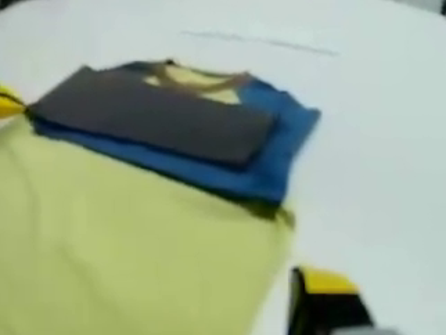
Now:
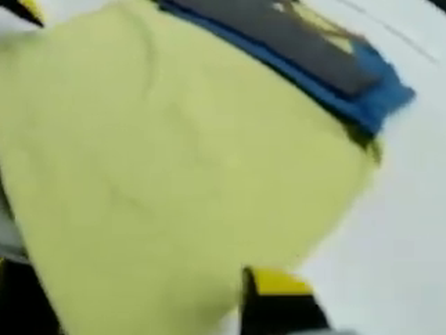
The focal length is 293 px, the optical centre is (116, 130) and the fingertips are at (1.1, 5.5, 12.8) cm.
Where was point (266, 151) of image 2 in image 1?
[163, 274]
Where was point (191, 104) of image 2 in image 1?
[79, 247]
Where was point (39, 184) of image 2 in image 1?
out of view
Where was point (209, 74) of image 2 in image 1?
[90, 203]
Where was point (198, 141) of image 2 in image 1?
[94, 287]
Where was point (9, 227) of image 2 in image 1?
out of view
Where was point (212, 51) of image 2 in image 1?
[91, 171]
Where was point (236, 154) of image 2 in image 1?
[133, 289]
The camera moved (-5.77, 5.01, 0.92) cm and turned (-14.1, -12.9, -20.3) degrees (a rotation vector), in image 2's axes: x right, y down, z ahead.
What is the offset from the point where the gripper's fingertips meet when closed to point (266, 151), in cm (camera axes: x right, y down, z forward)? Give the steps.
In image 1: (163, 274)
Lens distortion: too large to triangulate
Depth by eye ≈ 18.2 cm
Right of the camera ≈ 10.3 cm
Down from the camera ≈ 1.4 cm
From the fingertips = (right, down, depth) - fingertips = (10.3, 1.4, 18.2) - (1.1, 5.5, 12.8) = (9.2, -4.1, 5.4) cm
Is that point where the fingertips would close? no
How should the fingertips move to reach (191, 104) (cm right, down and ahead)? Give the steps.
In image 1: (79, 247)
Lens distortion: too large to triangulate
Depth by eye ≈ 22.3 cm
Right of the camera ≈ 5.9 cm
Down from the camera ≈ -2.0 cm
From the fingertips = (right, down, depth) - fingertips = (5.9, -2.0, 22.3) - (1.1, 5.5, 12.8) = (4.8, -7.5, 9.5) cm
Is that point where the fingertips would close? no
